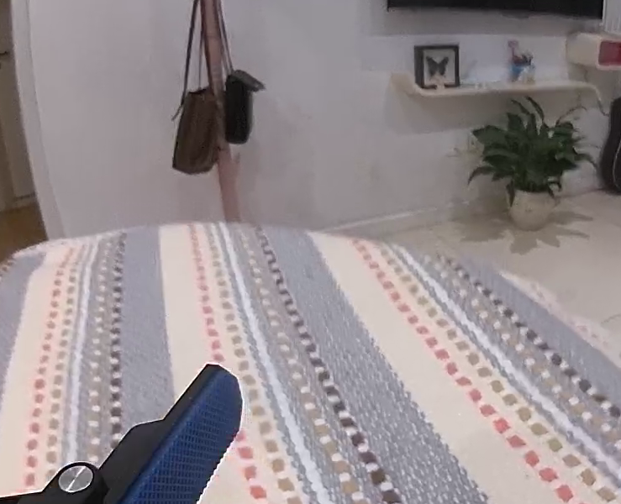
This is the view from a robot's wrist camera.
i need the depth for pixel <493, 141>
approximately 1.91m
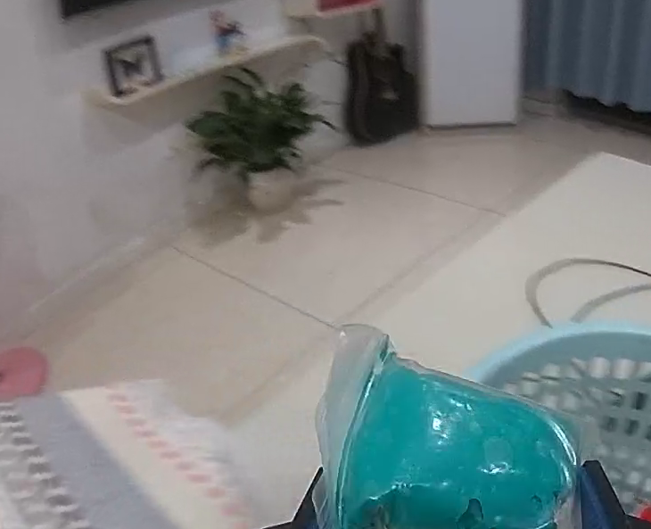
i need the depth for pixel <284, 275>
approximately 1.70m
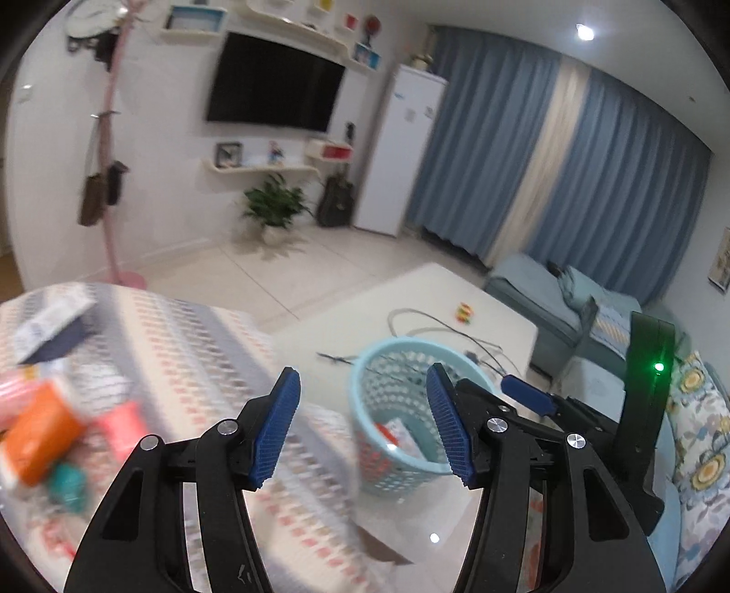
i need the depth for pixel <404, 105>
approximately 2.06m
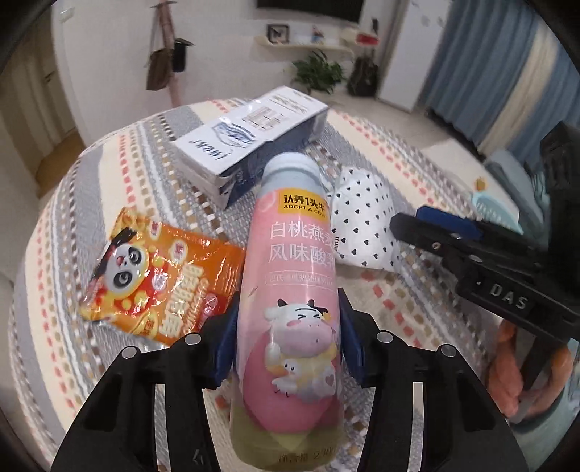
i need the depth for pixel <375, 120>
approximately 1.79m
